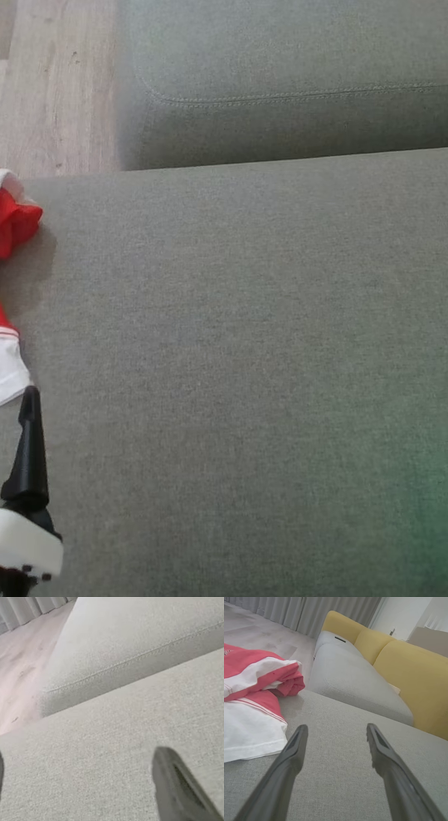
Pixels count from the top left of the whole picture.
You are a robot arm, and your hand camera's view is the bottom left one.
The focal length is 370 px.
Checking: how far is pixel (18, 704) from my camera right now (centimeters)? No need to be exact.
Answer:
Looks like 179 centimeters.
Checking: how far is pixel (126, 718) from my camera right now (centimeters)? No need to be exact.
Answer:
Looks like 38 centimeters.
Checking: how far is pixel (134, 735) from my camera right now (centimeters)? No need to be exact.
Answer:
Looks like 35 centimeters.
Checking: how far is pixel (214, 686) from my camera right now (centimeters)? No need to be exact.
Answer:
Looks like 37 centimeters.
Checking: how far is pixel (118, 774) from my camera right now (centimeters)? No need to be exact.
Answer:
Looks like 30 centimeters.
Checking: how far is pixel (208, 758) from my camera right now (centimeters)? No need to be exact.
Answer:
Looks like 28 centimeters.
